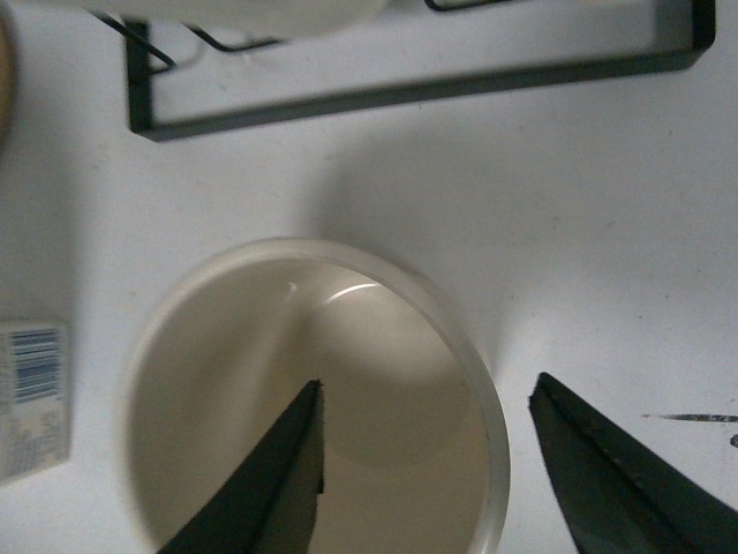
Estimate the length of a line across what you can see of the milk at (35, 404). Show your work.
Physical size: about 7.0 cm
Edge pixels: (35, 321), (35, 471)
Size in pixels = 471 - 321 = 150 px
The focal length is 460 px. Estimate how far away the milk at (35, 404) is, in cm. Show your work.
Depth = focal length * physical size / size in pixels = 460 * 7.0 / 150 = 21.5 cm
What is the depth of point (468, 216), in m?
0.180
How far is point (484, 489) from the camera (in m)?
0.097
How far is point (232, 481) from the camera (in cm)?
7.1
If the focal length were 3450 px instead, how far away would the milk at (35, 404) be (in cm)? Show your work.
Depth = focal length * physical size / size in pixels = 3450 * 7.0 / 150 = 161.0 cm
